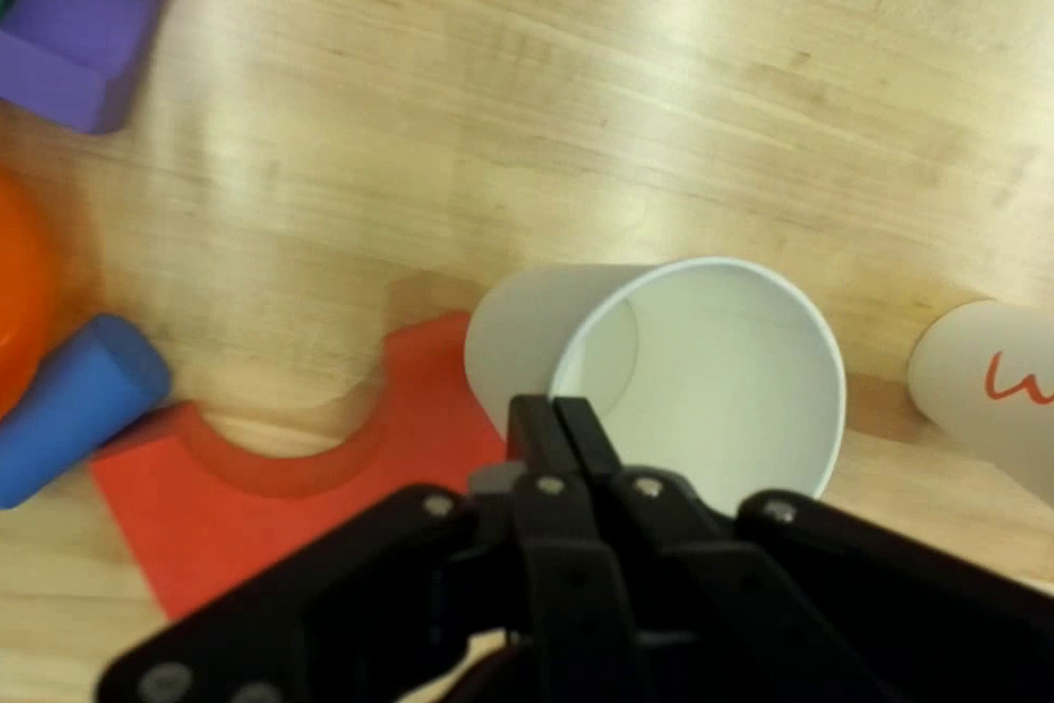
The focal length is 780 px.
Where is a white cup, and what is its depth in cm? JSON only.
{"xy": [724, 355], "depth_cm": 22.3}
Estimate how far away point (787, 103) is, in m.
0.293
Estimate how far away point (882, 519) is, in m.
0.362
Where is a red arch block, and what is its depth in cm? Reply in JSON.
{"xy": [243, 515], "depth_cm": 29.3}
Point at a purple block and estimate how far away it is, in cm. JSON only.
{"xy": [62, 55], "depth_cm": 24.0}
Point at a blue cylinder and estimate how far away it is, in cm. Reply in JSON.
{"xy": [56, 413], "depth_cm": 27.1}
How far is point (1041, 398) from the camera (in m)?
0.263
